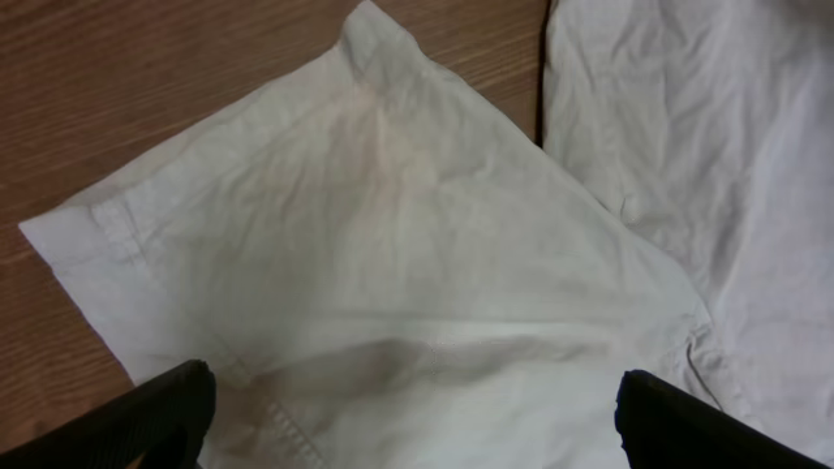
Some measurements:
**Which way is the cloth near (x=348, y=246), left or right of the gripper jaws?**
left

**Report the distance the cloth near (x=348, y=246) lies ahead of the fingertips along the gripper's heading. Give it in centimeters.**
17.2

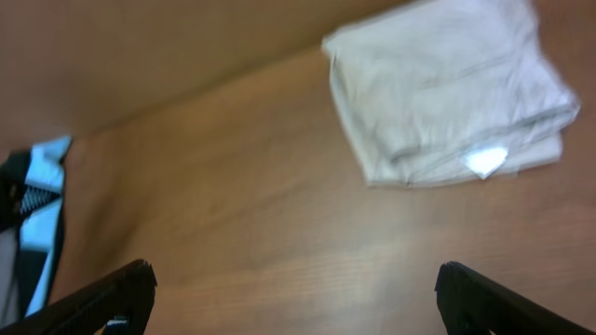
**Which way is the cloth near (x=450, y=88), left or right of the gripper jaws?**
right

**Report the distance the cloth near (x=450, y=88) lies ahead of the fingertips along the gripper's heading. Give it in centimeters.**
35.8

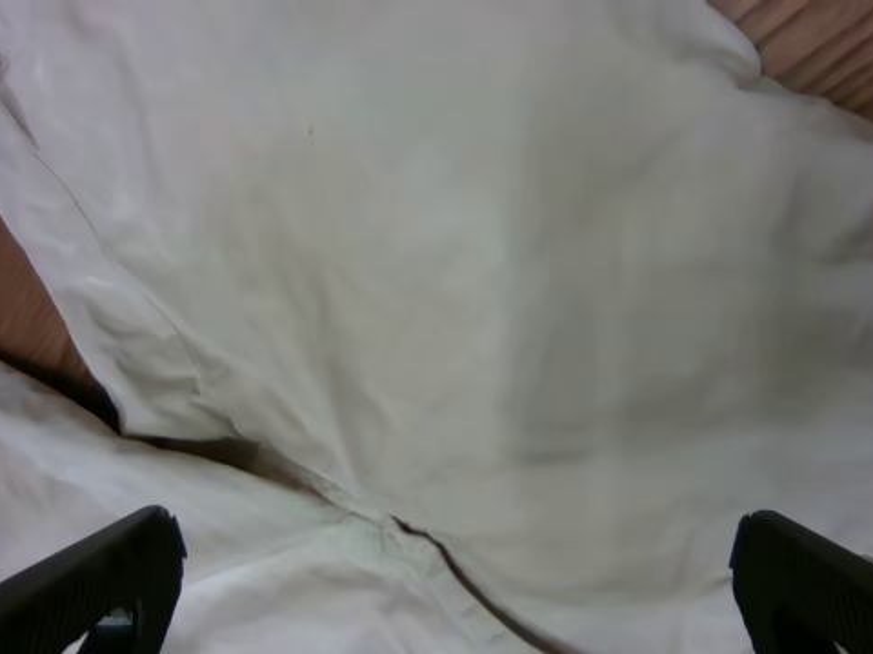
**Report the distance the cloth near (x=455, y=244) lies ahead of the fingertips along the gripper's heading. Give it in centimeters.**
15.9

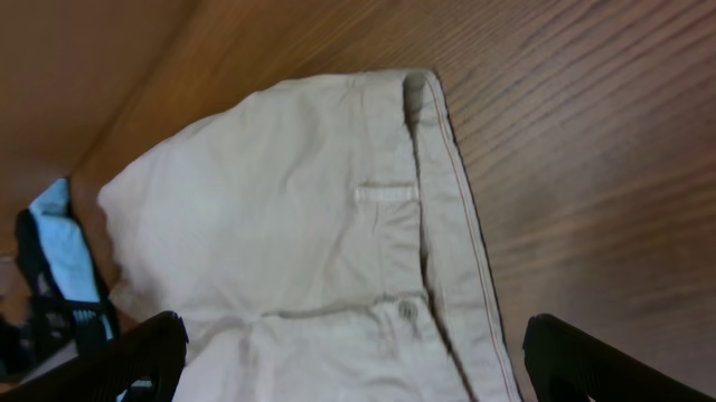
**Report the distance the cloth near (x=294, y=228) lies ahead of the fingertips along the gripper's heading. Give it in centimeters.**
25.4

